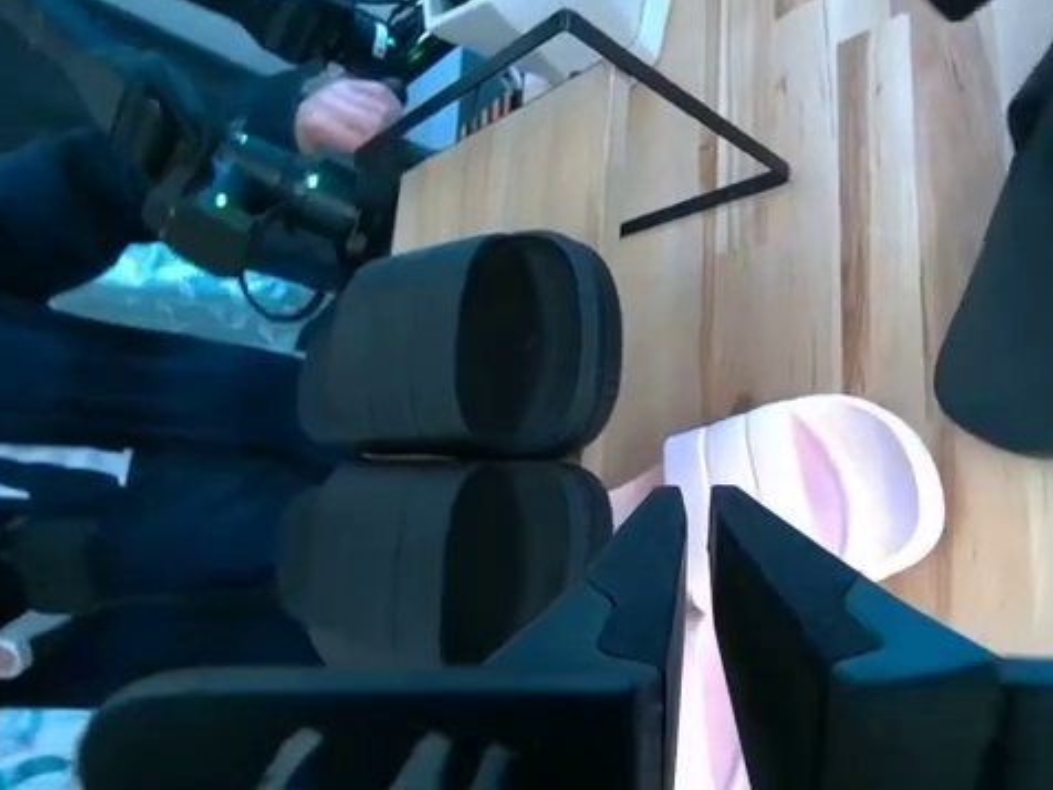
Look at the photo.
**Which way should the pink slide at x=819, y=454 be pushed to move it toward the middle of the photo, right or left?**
left

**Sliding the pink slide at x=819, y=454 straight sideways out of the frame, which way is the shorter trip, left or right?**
right

